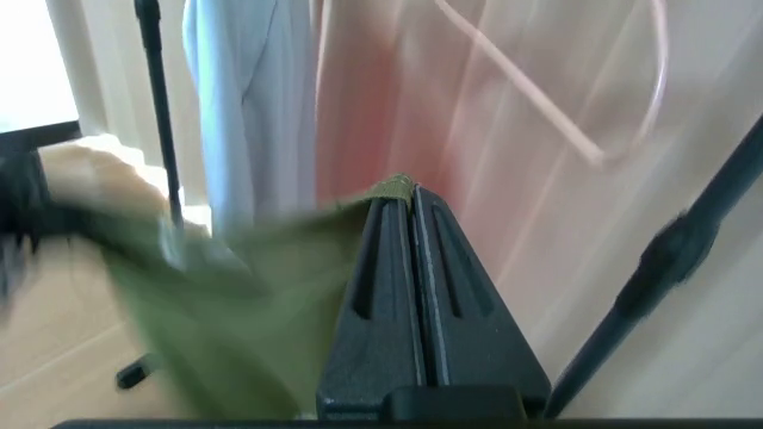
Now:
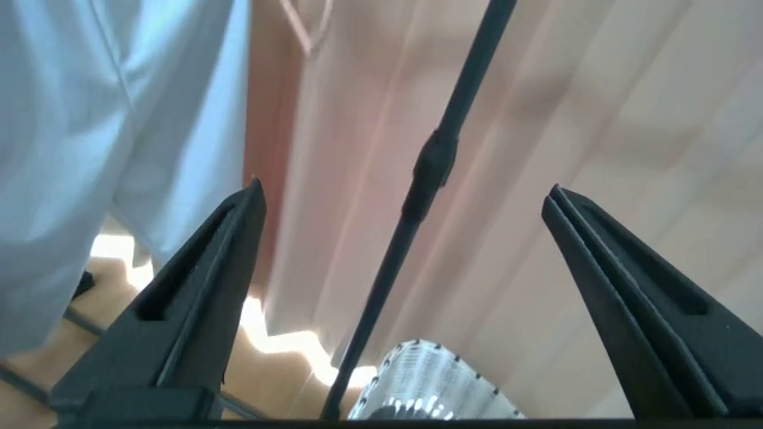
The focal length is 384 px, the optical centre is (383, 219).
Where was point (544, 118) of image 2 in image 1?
out of view
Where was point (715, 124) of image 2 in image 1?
out of view
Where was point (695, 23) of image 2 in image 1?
out of view
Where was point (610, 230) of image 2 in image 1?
on the gripper
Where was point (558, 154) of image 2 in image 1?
out of view
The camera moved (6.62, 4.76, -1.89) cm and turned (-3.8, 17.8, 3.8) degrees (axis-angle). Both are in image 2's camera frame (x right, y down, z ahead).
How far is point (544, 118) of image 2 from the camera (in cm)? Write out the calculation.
In image 1: out of view, so can't triangulate
Depth ≈ 54.4 cm
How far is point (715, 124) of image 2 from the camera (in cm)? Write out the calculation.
In image 1: out of view, so can't triangulate
Depth ≈ 49.0 cm
